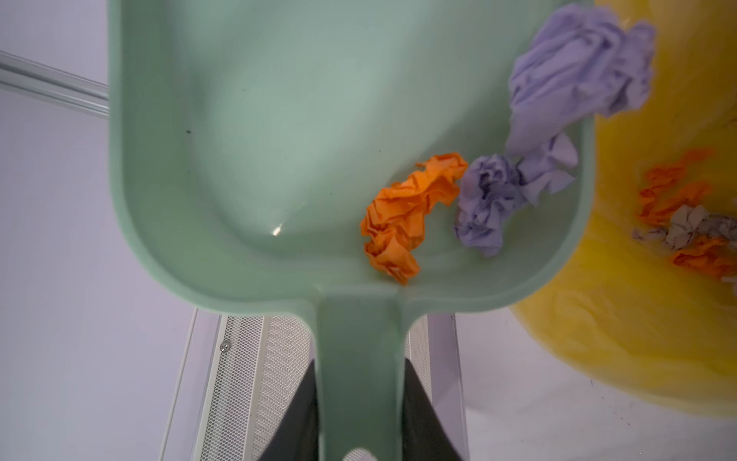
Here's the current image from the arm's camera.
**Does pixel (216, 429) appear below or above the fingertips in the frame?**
below

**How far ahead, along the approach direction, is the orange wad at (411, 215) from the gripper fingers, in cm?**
2.8

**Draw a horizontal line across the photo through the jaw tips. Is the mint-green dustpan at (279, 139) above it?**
yes

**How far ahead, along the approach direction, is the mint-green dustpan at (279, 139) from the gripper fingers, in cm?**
3.7

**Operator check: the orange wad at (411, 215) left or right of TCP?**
right

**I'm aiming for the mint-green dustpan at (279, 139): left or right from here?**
left

